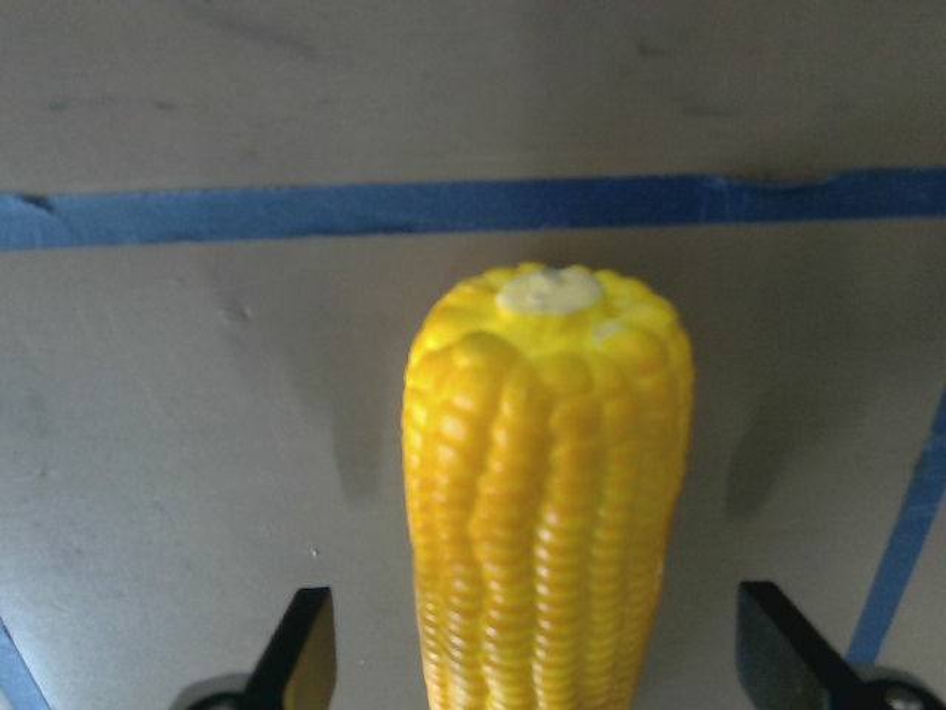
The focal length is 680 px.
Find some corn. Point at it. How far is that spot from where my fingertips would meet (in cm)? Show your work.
Where the fingertips would meet: at (529, 603), depth ≈ 16.0 cm
Corn: at (550, 377), depth ≈ 9.8 cm
Forward = object depth − fingertip depth = 9.8 − 16.0 = -6.2 cm
Right of the fingertips ≈ -0.2 cm
Down from the fingertips ≈ -5.5 cm
Total distance = √(forward² + right² + down²) = √((-6.2)² + (-0.2)² + (-5.5)²) = 8.3 cm
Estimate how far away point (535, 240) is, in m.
0.131
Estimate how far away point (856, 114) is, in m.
0.121
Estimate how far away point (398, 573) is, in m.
0.173
